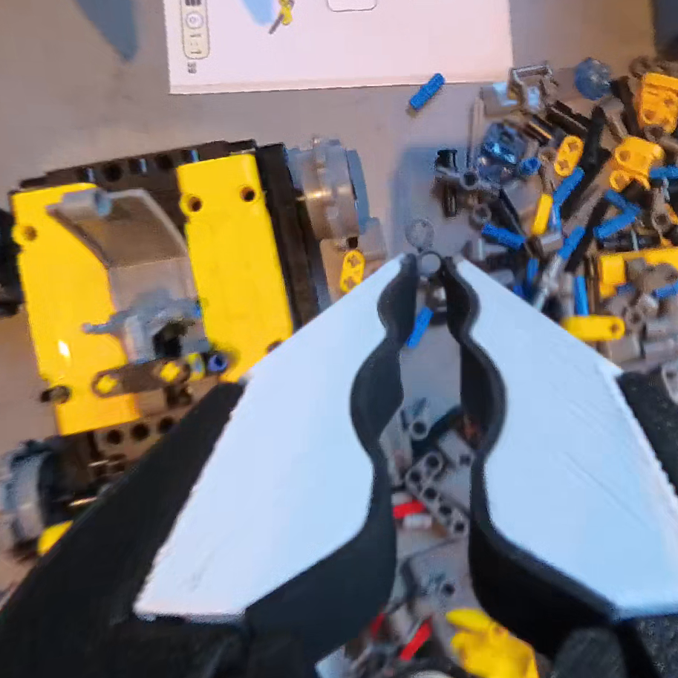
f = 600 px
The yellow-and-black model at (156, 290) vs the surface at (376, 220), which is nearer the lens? Between the yellow-and-black model at (156, 290) and the surface at (376, 220), the lens is nearest to the yellow-and-black model at (156, 290).
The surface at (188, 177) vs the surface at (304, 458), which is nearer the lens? Between the surface at (188, 177) and the surface at (304, 458), the lens is nearest to the surface at (304, 458).
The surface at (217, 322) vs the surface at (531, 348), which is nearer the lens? Between the surface at (217, 322) and the surface at (531, 348), the lens is nearest to the surface at (531, 348).
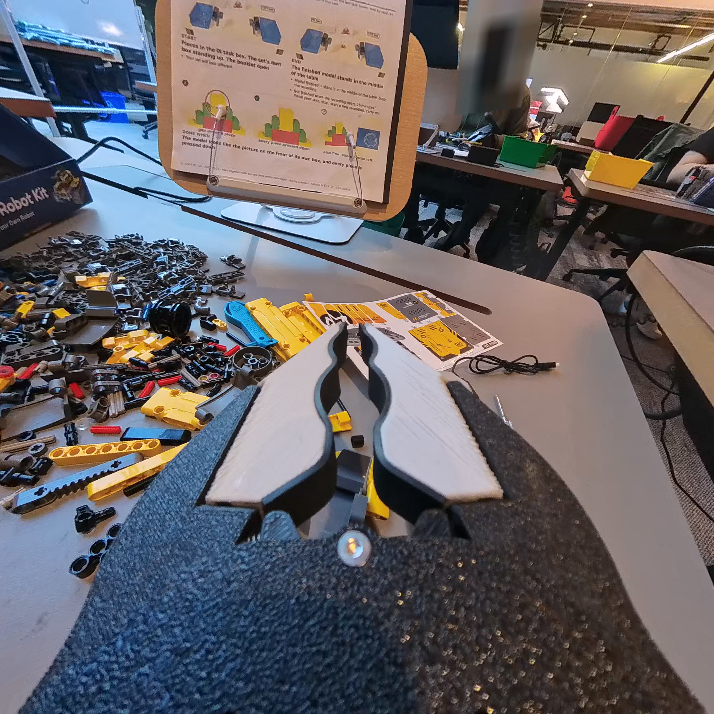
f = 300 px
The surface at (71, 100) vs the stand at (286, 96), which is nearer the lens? Between the surface at (71, 100) and the stand at (286, 96), the lens is nearest to the stand at (286, 96).
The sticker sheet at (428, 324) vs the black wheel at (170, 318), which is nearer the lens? Between the sticker sheet at (428, 324) and the black wheel at (170, 318), the lens is nearest to the black wheel.
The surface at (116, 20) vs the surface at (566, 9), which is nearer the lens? Between the surface at (116, 20) and the surface at (566, 9), the lens is nearest to the surface at (116, 20).
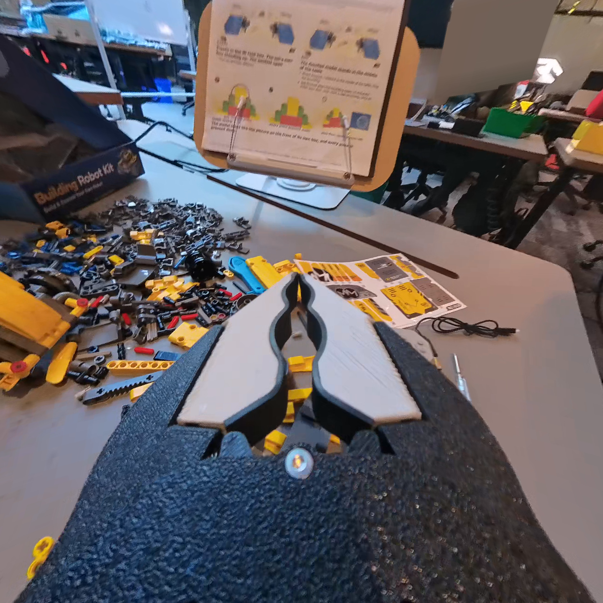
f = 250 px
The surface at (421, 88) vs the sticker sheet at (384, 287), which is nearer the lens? Between the surface at (421, 88) and the sticker sheet at (384, 287), the lens is nearest to the sticker sheet at (384, 287).
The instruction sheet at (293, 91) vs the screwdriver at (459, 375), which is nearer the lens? Between the instruction sheet at (293, 91) and the screwdriver at (459, 375), the lens is nearest to the screwdriver.
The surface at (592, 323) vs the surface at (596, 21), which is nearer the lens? Between the surface at (592, 323) and the surface at (596, 21), the lens is nearest to the surface at (592, 323).
